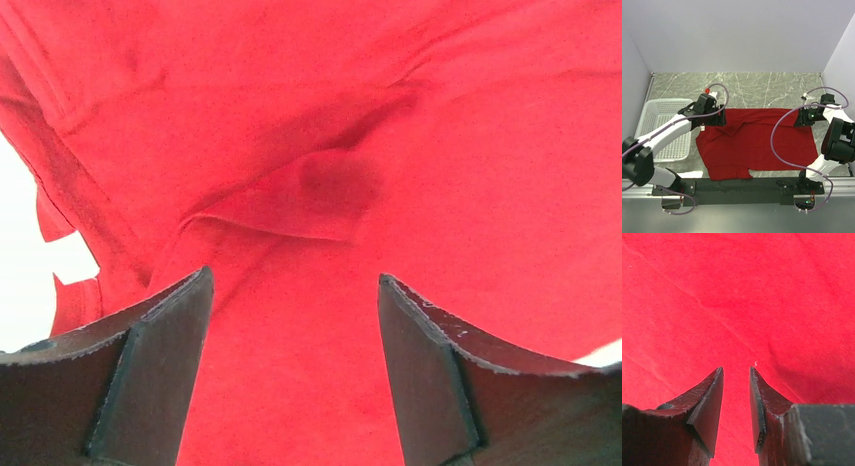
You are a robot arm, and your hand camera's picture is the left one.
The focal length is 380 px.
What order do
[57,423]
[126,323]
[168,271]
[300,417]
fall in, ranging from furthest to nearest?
[300,417] → [168,271] → [126,323] → [57,423]

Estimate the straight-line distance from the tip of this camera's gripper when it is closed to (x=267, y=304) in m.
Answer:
0.115

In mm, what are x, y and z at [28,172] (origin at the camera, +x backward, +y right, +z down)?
(-203, -151, -34)

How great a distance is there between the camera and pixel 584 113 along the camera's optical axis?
30.0 centimetres

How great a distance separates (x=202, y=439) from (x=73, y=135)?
21.8 cm

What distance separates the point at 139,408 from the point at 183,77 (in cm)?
17.9

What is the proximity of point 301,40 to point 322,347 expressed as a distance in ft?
0.683

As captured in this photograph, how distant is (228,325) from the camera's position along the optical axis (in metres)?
0.255

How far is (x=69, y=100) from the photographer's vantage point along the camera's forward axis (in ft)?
0.624

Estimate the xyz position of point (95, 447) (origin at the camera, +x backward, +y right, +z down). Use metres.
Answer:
(-0.073, -0.042, 0.041)

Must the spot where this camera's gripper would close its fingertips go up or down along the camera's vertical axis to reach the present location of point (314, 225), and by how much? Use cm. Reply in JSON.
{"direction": "up", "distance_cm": 2.5}

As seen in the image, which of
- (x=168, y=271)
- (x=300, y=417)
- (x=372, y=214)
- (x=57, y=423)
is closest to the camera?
(x=57, y=423)

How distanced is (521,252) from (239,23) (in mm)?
275

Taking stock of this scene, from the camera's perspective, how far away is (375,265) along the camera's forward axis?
27.6 cm

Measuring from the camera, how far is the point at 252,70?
0.721 ft

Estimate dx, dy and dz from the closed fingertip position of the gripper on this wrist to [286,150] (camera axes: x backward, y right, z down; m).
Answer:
(-0.088, -0.009, -0.071)

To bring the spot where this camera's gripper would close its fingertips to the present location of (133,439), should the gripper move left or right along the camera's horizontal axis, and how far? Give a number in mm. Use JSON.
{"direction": "left", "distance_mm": 34}

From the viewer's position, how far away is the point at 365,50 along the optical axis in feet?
0.773

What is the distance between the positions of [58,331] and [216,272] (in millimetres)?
100

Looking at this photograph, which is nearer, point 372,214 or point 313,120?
point 313,120

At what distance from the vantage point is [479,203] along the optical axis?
0.957 ft

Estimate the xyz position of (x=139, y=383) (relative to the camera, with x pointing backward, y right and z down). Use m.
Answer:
(-0.087, -0.039, 0.034)

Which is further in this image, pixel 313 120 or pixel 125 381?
pixel 313 120

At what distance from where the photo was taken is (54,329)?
225mm

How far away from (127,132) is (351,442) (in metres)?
0.284

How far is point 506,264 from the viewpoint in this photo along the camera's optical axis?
315 millimetres
